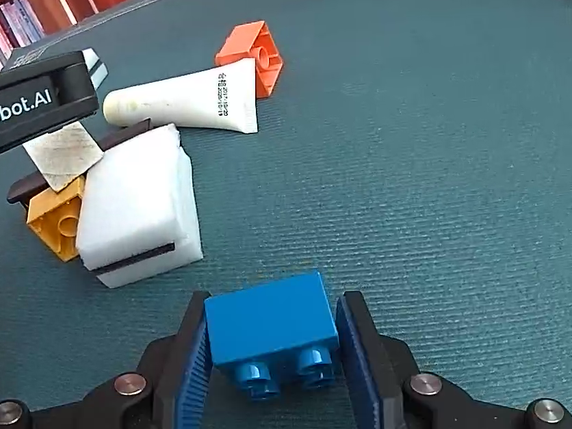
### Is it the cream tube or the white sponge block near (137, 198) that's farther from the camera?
The cream tube is the more distant one.

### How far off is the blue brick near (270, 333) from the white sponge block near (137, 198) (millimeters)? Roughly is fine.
Close to 87 mm.

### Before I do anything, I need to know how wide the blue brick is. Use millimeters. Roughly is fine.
Something like 31 mm.

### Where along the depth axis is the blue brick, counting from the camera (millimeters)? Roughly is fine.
Estimated at 98 mm.

